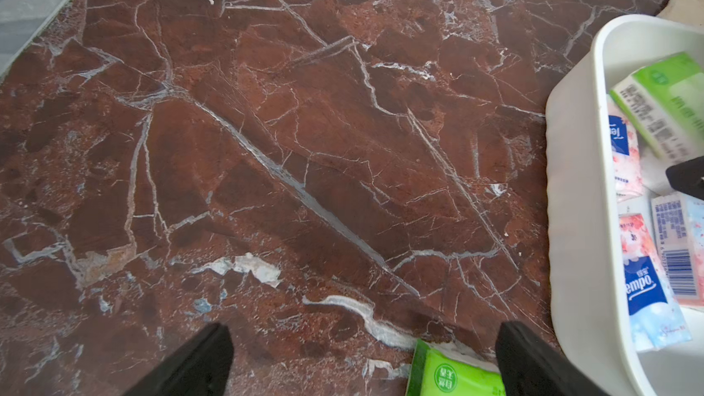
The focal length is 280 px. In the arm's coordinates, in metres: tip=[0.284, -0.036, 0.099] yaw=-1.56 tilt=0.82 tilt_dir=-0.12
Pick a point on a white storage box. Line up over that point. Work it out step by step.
White storage box: at (691, 374)
Going straight down, the gripper lands at: (344, 311)
Offset right in the picture ≈ 0.238 m
Offset up in the picture ≈ -0.041 m
Picture right, in the arm's axes = (cos(yaw), sin(yaw)) = (cos(-1.56), sin(-1.56)) = (0.011, -1.000)
Picture up, in the arm's axes = (-sin(yaw), cos(yaw)) = (1.000, 0.011)
Move = offset right × picture right + offset up × picture up = 0.238 × (0.011, -1.000) + (-0.041) × (1.000, 0.011) = (-0.038, -0.238) m
Target = tip + move = (0.284, -0.036) + (-0.038, -0.238) = (0.246, -0.274) m
Distance to move = √((-0.038)² + (-0.238)²) = 0.241 m
Already lined up (within 0.02 m)? 0.241 ≥ 0.02, so no
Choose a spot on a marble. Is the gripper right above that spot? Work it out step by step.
Marble: at (254, 149)
Going straight down, the gripper lands at: (344, 311)
Offset right in the picture ≈ -0.068 m
Offset up in the picture ≈ 0.103 m
Picture right, in the arm's axes = (cos(yaw), sin(yaw)) = (cos(-1.56), sin(-1.56)) = (0.011, -1.000)
Picture up, in the arm's axes = (-sin(yaw), cos(yaw)) = (1.000, 0.011)
Move = offset right × picture right + offset up × picture up = -0.068 × (0.011, -1.000) + 0.103 × (1.000, 0.011) = (0.102, 0.069) m
Target = tip + move = (0.284, -0.036) + (0.102, 0.069) = (0.386, 0.033) m
Distance to move = √(0.102² + 0.069²) = 0.123 m
Lined up (within 0.02 m)? 0.123 ≥ 0.02, so no
